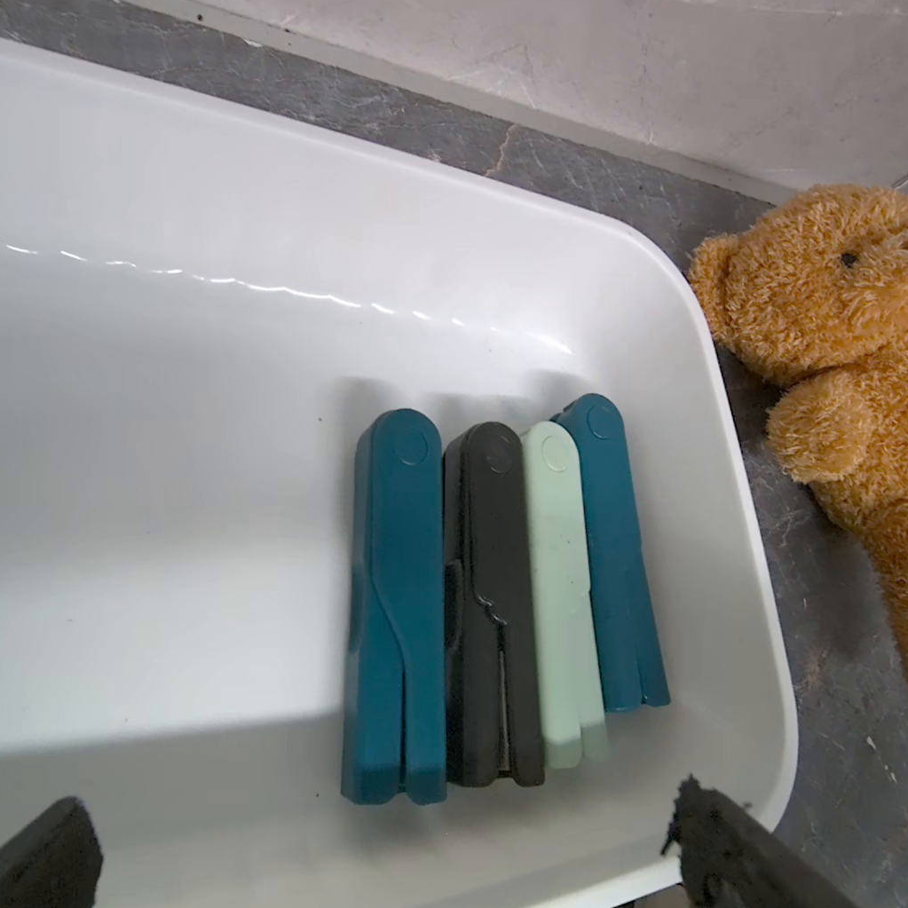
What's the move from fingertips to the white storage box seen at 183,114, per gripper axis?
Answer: 66 millimeters left; 106 millimeters up; 160 millimeters forward
